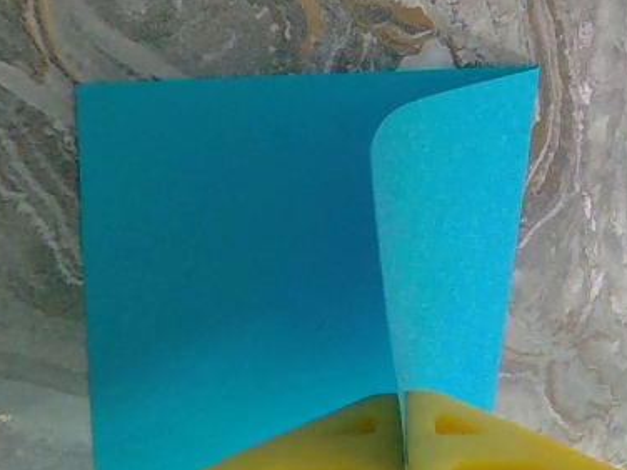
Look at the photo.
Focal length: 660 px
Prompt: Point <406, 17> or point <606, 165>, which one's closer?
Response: point <406, 17>

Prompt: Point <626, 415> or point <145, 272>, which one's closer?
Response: point <145, 272>

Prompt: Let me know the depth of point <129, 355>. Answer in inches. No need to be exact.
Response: approx. 4 inches

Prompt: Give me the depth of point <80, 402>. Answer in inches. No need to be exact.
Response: approx. 4 inches

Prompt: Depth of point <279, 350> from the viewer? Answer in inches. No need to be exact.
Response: approx. 4 inches

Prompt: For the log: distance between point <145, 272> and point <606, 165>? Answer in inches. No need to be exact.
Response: approx. 5 inches

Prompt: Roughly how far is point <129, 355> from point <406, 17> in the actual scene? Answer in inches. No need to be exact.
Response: approx. 3 inches

